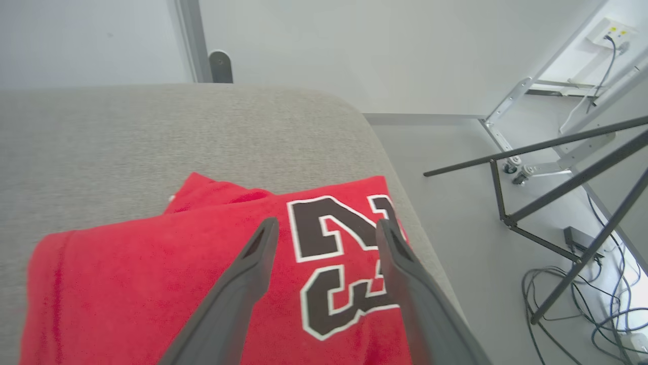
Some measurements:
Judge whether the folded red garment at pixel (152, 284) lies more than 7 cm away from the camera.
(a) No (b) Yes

b

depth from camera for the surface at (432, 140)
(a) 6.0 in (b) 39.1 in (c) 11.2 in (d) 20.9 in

b

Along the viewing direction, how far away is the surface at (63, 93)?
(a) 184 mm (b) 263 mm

b

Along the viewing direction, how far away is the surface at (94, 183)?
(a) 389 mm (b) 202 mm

b

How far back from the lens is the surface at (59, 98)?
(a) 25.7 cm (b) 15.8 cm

a

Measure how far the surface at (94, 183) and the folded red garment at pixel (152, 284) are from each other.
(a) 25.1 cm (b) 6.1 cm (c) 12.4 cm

c

